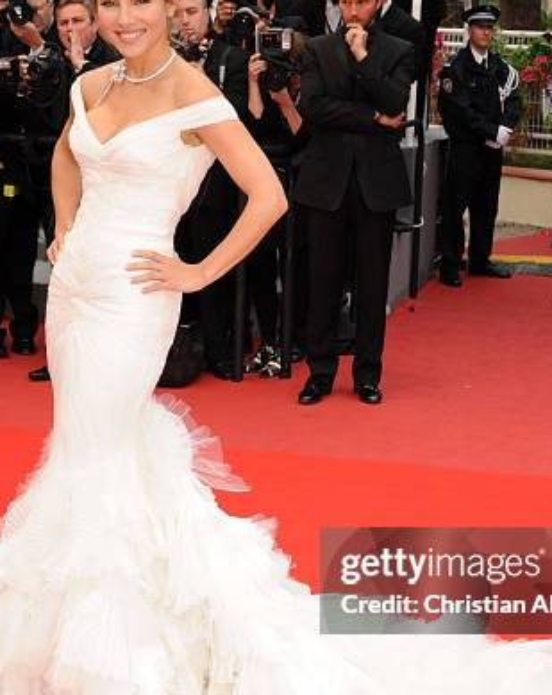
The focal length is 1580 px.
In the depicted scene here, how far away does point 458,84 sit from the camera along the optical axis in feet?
36.7

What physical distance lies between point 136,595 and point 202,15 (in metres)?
4.95

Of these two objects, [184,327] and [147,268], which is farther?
[184,327]

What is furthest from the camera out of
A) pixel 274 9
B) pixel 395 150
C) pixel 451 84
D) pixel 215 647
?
pixel 451 84

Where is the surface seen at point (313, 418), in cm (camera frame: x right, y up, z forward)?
(17, -33, 725)

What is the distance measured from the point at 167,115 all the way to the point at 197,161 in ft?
0.45

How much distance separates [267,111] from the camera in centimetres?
801

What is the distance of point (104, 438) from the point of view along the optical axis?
3663mm

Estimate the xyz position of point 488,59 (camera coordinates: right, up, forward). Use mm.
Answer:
(1533, 2073, 11399)

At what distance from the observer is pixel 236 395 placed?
7.71 m

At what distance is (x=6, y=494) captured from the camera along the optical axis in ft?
19.5

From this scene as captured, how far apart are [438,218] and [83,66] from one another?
14.4ft

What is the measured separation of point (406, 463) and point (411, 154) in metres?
4.22

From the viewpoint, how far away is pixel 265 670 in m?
3.51

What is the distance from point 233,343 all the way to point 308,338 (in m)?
0.68

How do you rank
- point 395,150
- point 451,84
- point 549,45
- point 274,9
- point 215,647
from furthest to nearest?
point 549,45, point 451,84, point 274,9, point 395,150, point 215,647

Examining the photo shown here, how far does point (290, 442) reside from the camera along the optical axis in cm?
681

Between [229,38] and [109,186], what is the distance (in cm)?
445

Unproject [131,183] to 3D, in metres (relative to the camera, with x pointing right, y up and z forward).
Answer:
(-0.33, 0.37, 3.63)

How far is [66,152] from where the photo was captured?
3.87m

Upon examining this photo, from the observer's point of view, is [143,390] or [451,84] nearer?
[143,390]

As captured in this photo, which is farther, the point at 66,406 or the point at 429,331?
the point at 429,331

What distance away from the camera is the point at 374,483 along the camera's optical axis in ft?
20.3
